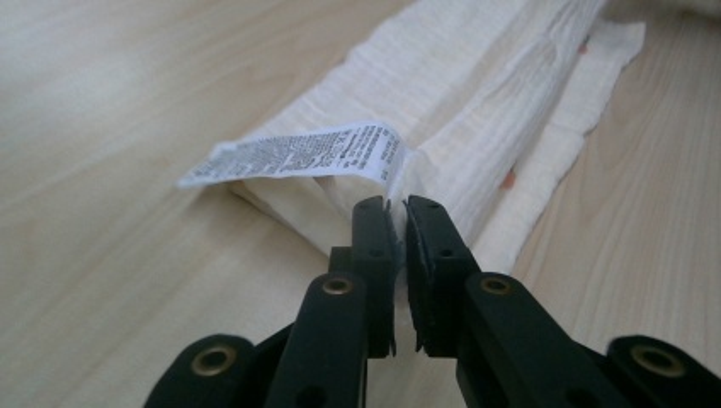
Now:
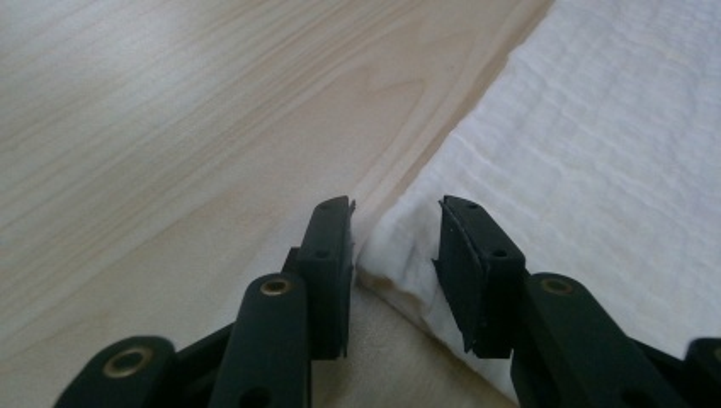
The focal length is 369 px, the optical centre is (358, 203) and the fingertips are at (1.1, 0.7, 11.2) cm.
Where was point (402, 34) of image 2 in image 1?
[282, 45]
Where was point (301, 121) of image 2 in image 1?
[196, 102]
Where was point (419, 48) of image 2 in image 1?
[294, 53]
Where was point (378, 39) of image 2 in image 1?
[263, 48]
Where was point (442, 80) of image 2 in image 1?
[307, 75]
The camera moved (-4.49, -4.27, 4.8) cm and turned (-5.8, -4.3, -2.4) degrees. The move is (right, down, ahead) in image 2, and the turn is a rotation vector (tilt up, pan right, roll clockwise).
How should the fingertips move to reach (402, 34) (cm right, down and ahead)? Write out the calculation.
Same point in image 1: (282, 45)
Lens distortion: small
With the camera's turn undone = (282, 45) rotated by (5.8, 4.3, 2.4) degrees = (315, -2)
Parallax in x = 315 - 402 = -87 px
Pixels from centre = 315 - 358 = -43 px
Depth = (focal length × move right - pixels from centre × move ahead) / parallax = (369 × (-4.49) - (-43) × 4.8) / (-87) = (-1656.81 - (-206.4)) / (-87) = -1450.41 / (-87) = 16.7 cm
Right of the camera = (x - centre x) × depth / focal length = (402 - 358) × 16.7 / 369 = 2.0 cm
Down from the camera = (y - centre y) × depth / focal length = (34 - 203) × 16.7 / 369 = -7.6 cm
Offset = (right, down, depth) - fingertips = (2.0, -7.6, 16.7) - (1.1, 0.7, 11.2) = (0.9, -8.3, 5.5) cm
Between the fingers? no
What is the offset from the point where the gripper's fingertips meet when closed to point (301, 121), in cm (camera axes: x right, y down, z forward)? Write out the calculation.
Same point in image 1: (196, 102)
Lens distortion: small
With the camera's turn undone = (196, 102) rotated by (5.8, 4.3, 2.4) degrees = (228, 58)
Parallax in x = 228 - 301 = -73 px
Pixels from centre = 228 - 358 = -130 px
Depth = (focal length × move right - pixels from centre × move ahead) / parallax = (369 × (-4.49) - (-130) × 4.8) / (-73) = (-1656.81 - (-624)) / (-73) = -1032.81 / (-73) = 14.1 cm
Right of the camera = (x - centre x) × depth / focal length = (301 - 358) × 14.1 / 369 = -2.2 cm
Down from the camera = (y - centre y) × depth / focal length = (121 - 203) × 14.1 / 369 = -3.1 cm
Offset = (right, down, depth) - fingertips = (-2.2, -3.1, 14.1) - (1.1, 0.7, 11.2) = (-3.3, -3.8, 2.9) cm
Between the fingers? no
